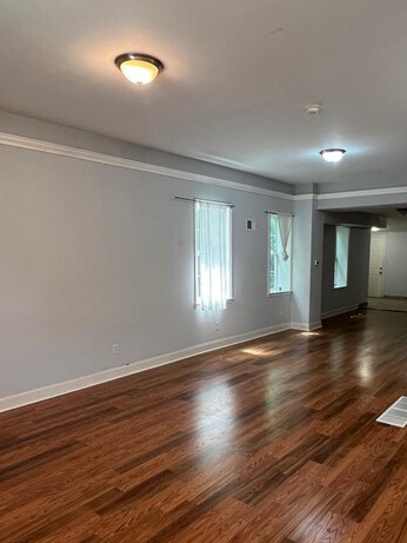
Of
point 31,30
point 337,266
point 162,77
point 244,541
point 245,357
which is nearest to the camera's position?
point 244,541

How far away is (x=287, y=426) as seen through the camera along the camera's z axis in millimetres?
3291

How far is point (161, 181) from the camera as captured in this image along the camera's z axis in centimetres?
539

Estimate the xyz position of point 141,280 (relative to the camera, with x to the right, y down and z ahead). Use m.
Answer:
(-0.73, 0.16, 5.12)

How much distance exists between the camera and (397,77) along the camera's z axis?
3.03 meters

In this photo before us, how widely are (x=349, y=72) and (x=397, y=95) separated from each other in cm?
67

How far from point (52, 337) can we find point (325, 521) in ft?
10.5

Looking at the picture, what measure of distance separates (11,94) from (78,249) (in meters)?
1.47

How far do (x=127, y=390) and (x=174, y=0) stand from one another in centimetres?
343

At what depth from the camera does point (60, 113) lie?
4.05m

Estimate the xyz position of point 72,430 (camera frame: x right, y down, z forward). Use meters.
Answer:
(-1.09, 1.35, 3.39)

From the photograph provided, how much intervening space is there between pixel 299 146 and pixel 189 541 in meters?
4.31

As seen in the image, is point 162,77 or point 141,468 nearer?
point 141,468

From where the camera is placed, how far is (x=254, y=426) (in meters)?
3.32

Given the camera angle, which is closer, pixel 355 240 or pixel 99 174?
pixel 99 174

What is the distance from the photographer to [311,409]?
3.67 m

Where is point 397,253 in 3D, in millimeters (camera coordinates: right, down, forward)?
(6111, -477, 12618)

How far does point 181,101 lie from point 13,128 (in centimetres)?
157

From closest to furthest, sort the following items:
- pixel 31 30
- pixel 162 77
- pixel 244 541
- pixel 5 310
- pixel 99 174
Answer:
1. pixel 244 541
2. pixel 31 30
3. pixel 162 77
4. pixel 5 310
5. pixel 99 174

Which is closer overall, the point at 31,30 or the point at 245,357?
the point at 31,30

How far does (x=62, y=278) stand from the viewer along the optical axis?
436cm

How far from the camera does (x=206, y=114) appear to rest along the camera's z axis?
3.98 meters

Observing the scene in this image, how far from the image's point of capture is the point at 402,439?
2973 mm
